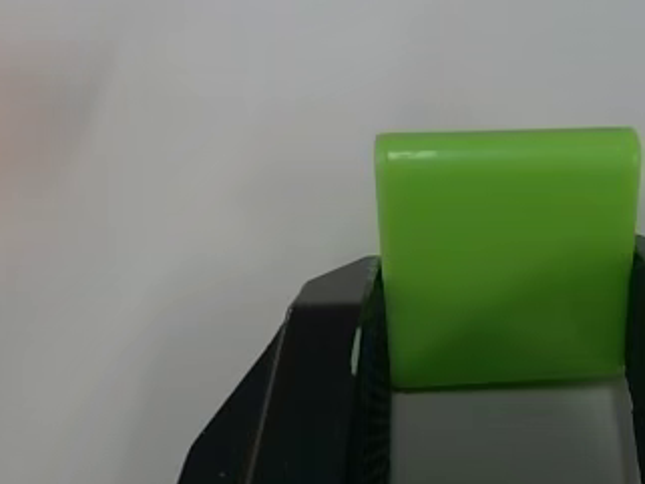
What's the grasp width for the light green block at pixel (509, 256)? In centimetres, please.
2.8cm, roughly.

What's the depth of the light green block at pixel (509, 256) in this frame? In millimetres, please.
The light green block at pixel (509, 256) sits about 87mm away.

